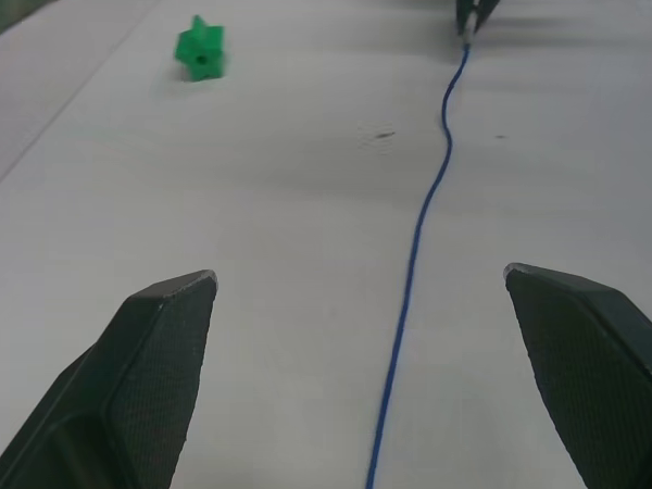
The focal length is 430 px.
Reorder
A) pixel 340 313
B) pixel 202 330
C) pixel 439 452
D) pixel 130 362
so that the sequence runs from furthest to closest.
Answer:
pixel 340 313 → pixel 439 452 → pixel 202 330 → pixel 130 362

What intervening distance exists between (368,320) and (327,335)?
1.8 centimetres

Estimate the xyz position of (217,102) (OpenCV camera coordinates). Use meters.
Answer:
(-0.070, -0.092, 0.277)

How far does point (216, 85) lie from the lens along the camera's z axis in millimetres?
288

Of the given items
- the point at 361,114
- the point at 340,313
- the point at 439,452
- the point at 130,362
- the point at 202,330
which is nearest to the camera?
the point at 130,362

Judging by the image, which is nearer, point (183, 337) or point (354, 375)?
point (183, 337)

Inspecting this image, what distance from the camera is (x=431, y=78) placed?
0.26 m

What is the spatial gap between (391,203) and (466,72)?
0.377 ft

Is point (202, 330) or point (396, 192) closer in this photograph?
point (202, 330)

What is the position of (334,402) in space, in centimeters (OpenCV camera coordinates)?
(0.3, 5.6, 15.3)

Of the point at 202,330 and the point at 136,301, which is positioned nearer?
the point at 136,301

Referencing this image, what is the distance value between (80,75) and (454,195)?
29.6 cm

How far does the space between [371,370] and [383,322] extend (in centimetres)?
2.0

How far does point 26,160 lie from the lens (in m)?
0.27

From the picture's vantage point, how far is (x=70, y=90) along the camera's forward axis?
312 millimetres

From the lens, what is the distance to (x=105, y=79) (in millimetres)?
317

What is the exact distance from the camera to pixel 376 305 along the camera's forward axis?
176 mm

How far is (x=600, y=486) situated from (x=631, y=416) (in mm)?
17

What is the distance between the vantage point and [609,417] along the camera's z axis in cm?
6.6

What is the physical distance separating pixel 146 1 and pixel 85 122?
179 millimetres

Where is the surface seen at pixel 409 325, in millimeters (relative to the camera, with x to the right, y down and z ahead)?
(33, 32, 169)

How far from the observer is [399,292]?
17.9cm

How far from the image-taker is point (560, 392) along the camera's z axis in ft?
0.26
